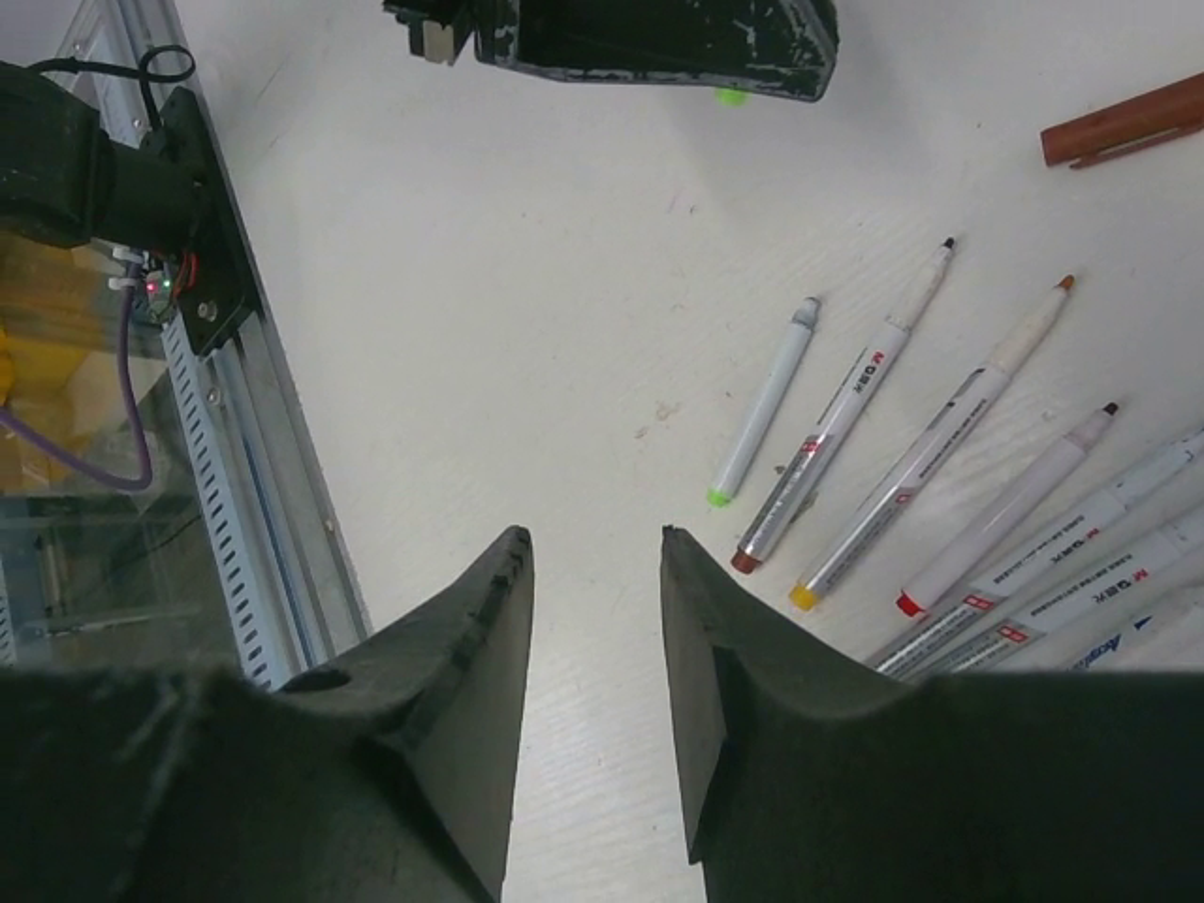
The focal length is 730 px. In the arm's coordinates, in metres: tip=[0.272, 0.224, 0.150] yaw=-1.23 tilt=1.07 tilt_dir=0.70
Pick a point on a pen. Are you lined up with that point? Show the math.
Pen: pixel (792, 497)
Spot straight below the gripper: (806, 532)
Offset right in the picture ≈ -0.003 m
Offset up in the picture ≈ 0.013 m
Picture right, in the arm's axes = (cos(yaw), sin(yaw)) = (cos(-1.23), sin(-1.23)) = (0.334, -0.942)
Picture up, in the arm's axes = (-sin(yaw), cos(yaw)) = (0.942, 0.334)
Move = offset right × picture right + offset up × picture up = -0.003 × (0.334, -0.942) + 0.013 × (0.942, 0.334) = (0.011, 0.007) m
Target = tip + move = (0.272, 0.224) + (0.011, 0.007) = (0.283, 0.231) m
Distance to move = √(0.011² + 0.007²) = 0.013 m
Lined up (within 0.02 m)? 0.013 < 0.02, so yes
